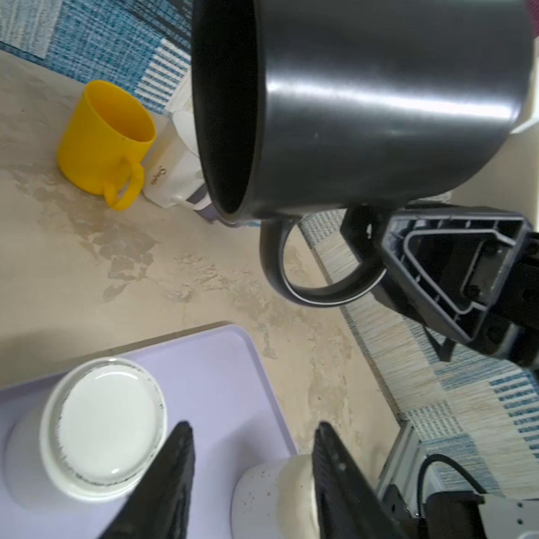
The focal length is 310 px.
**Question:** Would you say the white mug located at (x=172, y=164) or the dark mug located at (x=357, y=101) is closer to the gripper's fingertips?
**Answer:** dark mug

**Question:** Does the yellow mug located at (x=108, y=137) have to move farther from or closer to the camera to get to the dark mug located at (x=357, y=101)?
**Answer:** closer

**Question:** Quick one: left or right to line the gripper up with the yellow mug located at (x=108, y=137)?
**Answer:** left

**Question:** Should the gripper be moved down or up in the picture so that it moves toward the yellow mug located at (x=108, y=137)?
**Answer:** up

